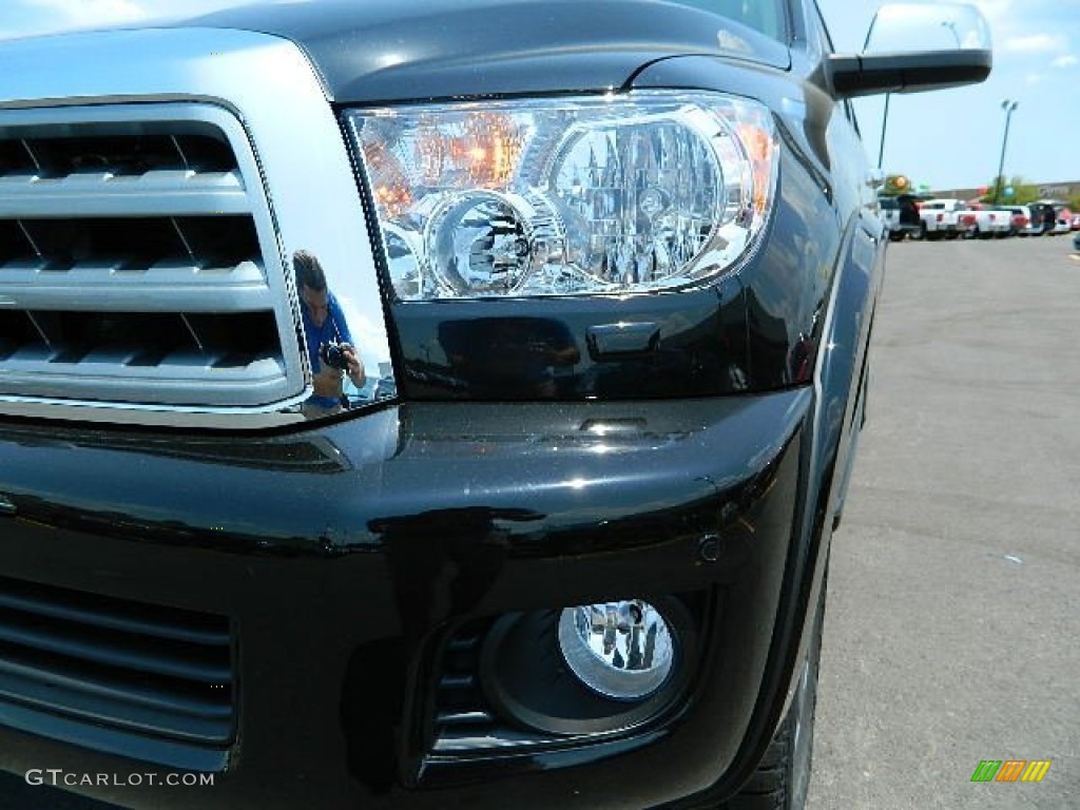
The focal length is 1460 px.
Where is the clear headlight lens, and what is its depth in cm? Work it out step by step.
Pixel: (569, 191)
Edges: (377, 200), (772, 181)
Span in pixels = √((772 − 377)² + (200 − 181)²) = 395 px
True span ≈ 38.2 cm
Depth = focal length × true span ÷ span in pixels = 1460 × 38.2 ÷ 395 = 141.2 cm
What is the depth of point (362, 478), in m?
1.309
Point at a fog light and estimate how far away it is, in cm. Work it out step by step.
Pixel: (617, 648)
Edges: (558, 625), (671, 668)
Span in pixels = √((671 − 558)² + (668 − 625)²) = 121 px
True span ≈ 11.4 cm
Depth = focal length × true span ÷ span in pixels = 1460 × 11.4 ÷ 121 = 137.6 cm
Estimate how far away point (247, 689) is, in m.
1.336
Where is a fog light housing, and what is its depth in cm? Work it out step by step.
Pixel: (590, 666)
Edges: (482, 680), (695, 650)
Span in pixels = √((695 − 482)² + (680 − 650)²) = 215 px
True span ≈ 20.4 cm
Depth = focal length × true span ÷ span in pixels = 1460 × 20.4 ÷ 215 = 138.5 cm
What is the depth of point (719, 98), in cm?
142.2
